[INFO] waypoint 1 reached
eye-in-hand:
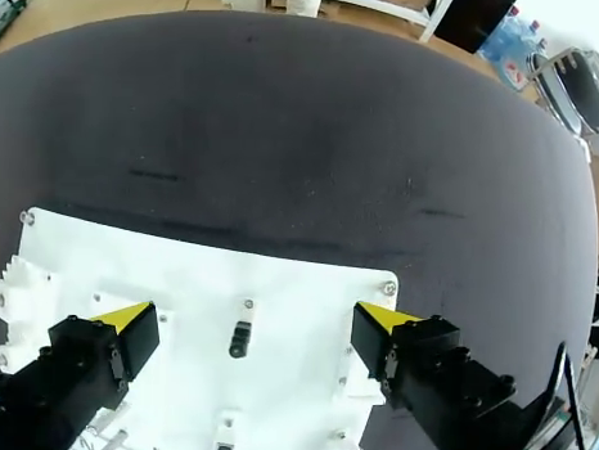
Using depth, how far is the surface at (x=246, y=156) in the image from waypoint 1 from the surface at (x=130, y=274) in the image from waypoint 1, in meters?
0.111 m.
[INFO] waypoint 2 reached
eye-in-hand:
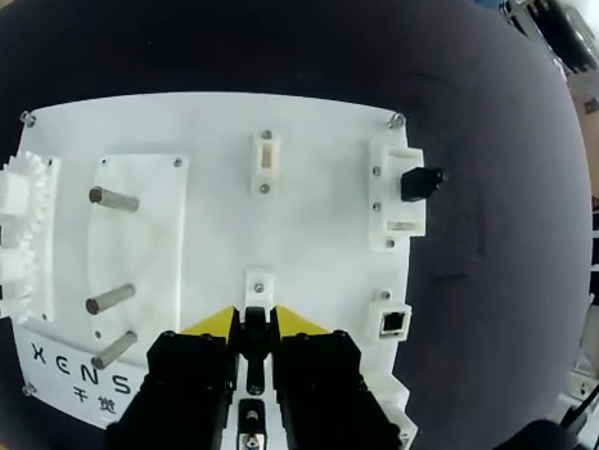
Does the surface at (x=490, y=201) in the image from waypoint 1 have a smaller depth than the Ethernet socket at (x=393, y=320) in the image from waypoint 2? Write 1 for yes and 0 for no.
0
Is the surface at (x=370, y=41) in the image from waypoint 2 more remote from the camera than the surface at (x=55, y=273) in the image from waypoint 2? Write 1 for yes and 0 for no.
1
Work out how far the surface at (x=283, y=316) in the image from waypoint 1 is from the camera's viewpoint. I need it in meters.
0.157 m.
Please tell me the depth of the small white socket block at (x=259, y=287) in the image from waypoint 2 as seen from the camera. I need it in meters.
0.149 m.
